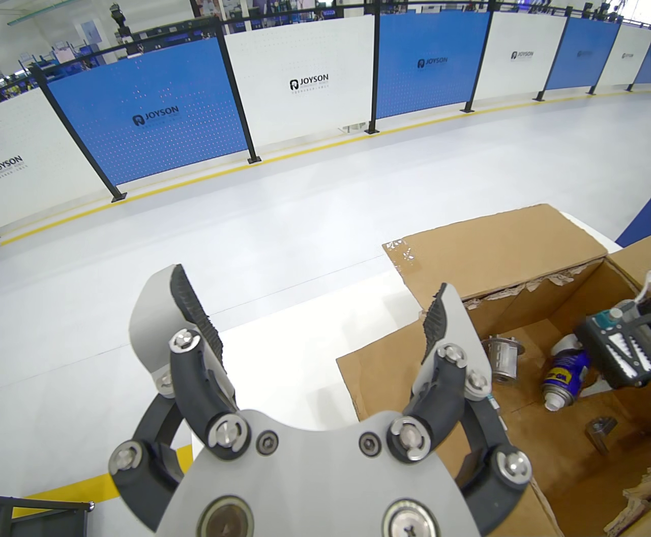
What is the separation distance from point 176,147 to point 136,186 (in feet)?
2.08

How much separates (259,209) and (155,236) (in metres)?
0.87

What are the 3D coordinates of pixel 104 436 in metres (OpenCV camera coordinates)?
(-0.946, 0.723, 1.010)

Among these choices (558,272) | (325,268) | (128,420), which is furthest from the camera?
(325,268)

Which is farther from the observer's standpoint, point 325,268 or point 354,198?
point 354,198

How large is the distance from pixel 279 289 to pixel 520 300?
121.9 centimetres

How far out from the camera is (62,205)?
91.57 inches

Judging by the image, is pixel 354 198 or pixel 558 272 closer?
pixel 558 272

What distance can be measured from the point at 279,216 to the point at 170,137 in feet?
4.80

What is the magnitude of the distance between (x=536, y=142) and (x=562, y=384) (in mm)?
3232

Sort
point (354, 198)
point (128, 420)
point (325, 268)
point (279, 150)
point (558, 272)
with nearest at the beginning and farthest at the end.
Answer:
1. point (558, 272)
2. point (128, 420)
3. point (325, 268)
4. point (354, 198)
5. point (279, 150)

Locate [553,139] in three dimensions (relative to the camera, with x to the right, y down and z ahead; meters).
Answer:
(2.561, -1.456, 2.416)

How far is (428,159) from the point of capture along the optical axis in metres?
2.31

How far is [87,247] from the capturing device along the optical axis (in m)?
1.94

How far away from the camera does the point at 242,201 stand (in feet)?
6.97

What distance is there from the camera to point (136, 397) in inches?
43.77

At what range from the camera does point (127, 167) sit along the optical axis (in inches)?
90.86

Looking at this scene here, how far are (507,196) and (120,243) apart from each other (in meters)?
3.11

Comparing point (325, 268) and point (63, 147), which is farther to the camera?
point (63, 147)

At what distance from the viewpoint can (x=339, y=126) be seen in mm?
2719

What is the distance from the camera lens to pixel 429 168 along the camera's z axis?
2191 millimetres

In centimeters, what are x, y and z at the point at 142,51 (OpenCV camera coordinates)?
(-140.3, -179.5, 179.7)

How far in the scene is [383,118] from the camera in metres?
2.88
